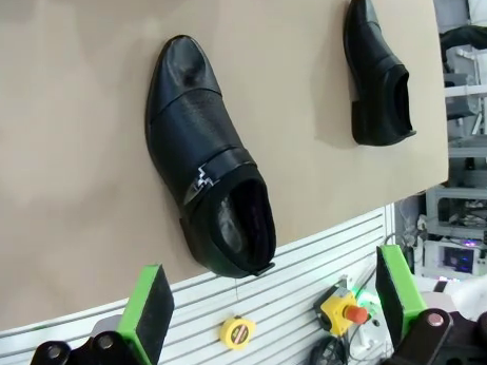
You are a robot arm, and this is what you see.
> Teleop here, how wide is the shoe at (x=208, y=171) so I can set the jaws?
Looks like 9.5 cm.
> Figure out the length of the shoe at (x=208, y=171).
Probably 25.4 cm.
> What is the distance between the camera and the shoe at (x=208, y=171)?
About 37.1 cm from the camera.
